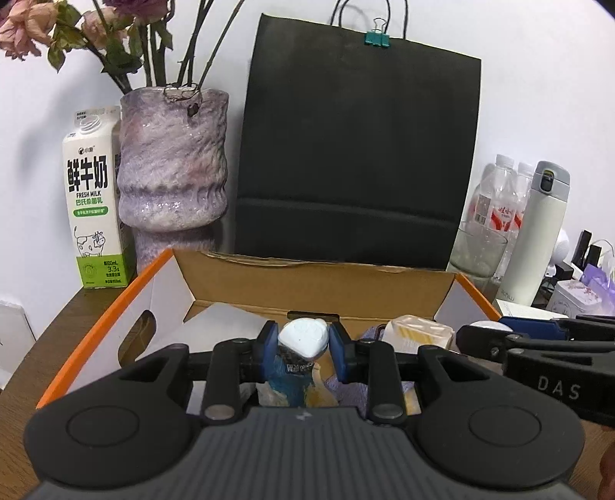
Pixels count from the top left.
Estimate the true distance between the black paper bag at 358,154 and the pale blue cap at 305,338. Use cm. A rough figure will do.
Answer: 21 cm
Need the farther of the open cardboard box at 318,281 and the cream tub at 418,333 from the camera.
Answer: the open cardboard box
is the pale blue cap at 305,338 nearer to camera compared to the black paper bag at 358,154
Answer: yes
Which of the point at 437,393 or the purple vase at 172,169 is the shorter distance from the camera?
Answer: the point at 437,393
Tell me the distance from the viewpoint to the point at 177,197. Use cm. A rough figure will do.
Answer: 26 cm
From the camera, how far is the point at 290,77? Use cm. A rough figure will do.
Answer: 24 cm
